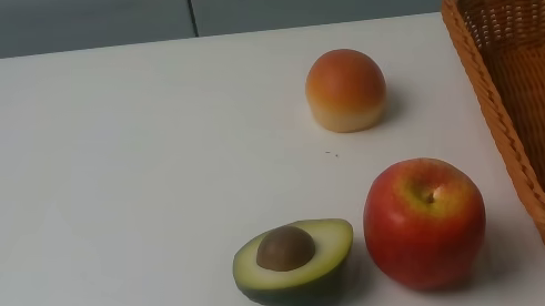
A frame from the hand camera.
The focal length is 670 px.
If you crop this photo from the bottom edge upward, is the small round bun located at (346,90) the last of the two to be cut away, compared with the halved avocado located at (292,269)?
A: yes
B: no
A: yes
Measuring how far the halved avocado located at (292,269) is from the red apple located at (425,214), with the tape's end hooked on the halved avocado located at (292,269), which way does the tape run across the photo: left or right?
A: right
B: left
A: right
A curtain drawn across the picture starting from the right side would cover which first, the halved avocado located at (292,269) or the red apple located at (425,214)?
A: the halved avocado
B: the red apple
B: the red apple
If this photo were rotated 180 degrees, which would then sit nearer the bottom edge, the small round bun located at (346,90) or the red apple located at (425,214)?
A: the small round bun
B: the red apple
A: the small round bun
